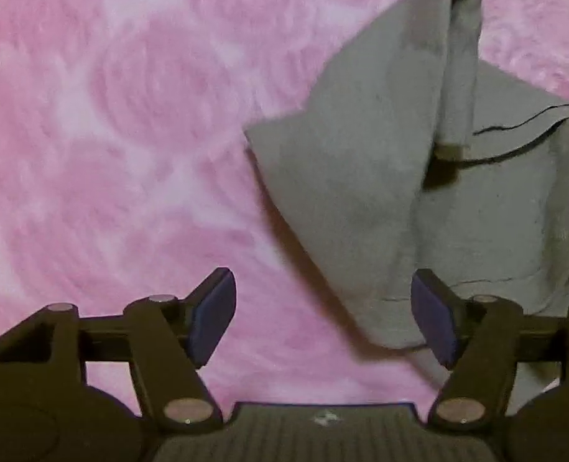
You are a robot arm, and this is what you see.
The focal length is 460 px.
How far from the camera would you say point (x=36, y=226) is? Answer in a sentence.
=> The estimated depth of point (x=36, y=226) from the camera is 0.337 m.
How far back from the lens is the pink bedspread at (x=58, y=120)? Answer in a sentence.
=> Seen from the camera, the pink bedspread at (x=58, y=120) lies at a depth of 0.367 m.
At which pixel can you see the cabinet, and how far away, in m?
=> I can't see the cabinet here.
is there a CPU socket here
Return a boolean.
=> false
